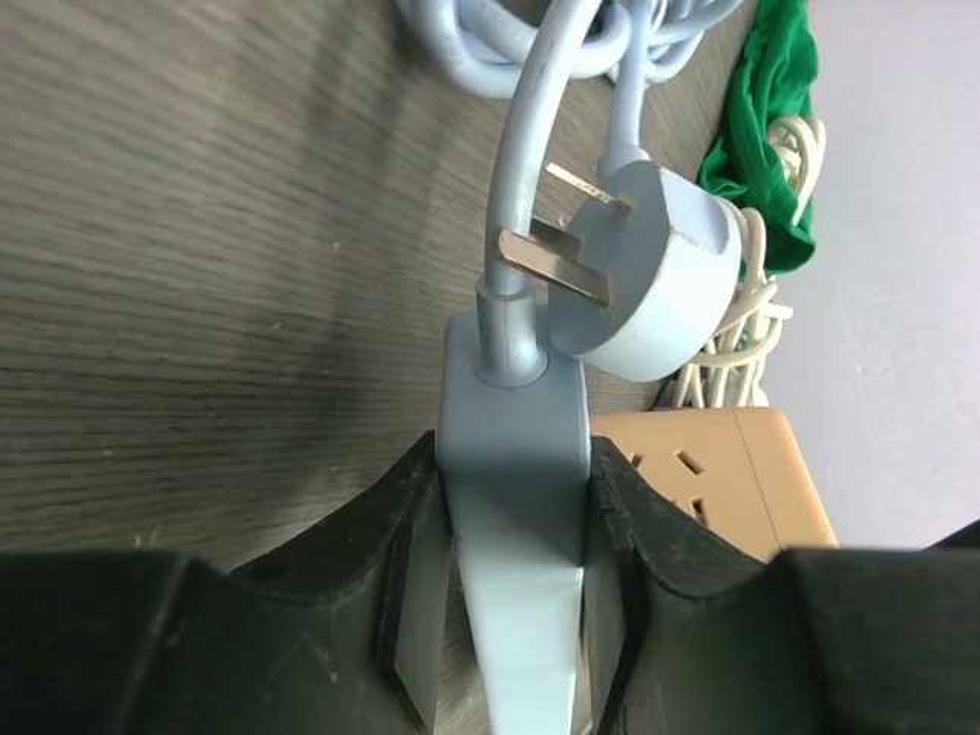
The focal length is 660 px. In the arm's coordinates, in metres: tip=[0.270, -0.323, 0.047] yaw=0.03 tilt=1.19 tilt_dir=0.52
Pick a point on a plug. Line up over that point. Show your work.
Plug: at (639, 267)
Going straight down, the gripper lands at: (391, 422)
Error right in the picture ≈ -0.011 m, ignoring height (the point only appears right of the landing spot because of the viewpoint)
Error up in the picture ≈ 0.048 m
Picture right, in the arm's axes = (cos(yaw), sin(yaw)) = (cos(0.03), sin(0.03)) = (1.000, 0.030)
Picture up, in the arm's axes = (-sin(yaw), cos(yaw)) = (-0.030, 1.000)
Move = error right × picture right + error up × picture up = -0.011 × (1.000, 0.030) + 0.048 × (-0.030, 1.000) = (-0.012, 0.048) m
Target = tip + move = (0.270, -0.323) + (-0.012, 0.048) = (0.258, -0.275) m
Distance to move = √((-0.012)² + 0.048²) = 0.049 m
Lined up already (within 0.02 m)? 0.049 ≥ 0.02, so no
